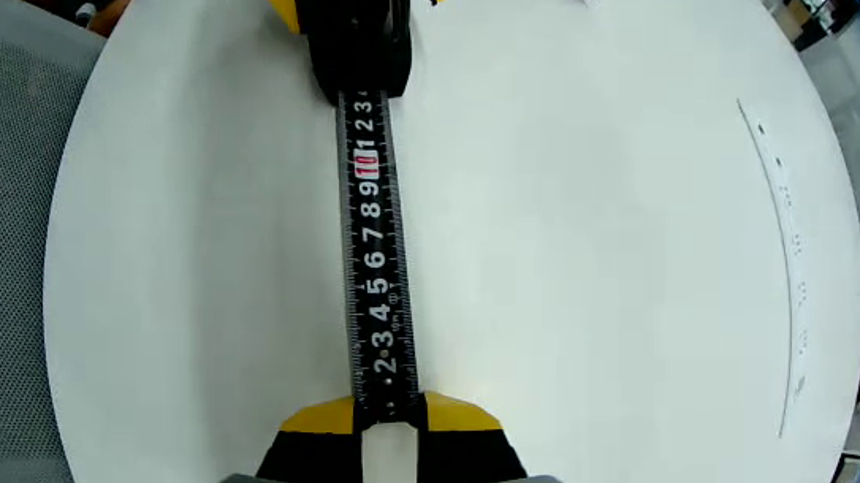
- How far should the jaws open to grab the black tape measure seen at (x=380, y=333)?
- approx. 23 mm
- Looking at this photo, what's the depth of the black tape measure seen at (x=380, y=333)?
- approx. 119 mm
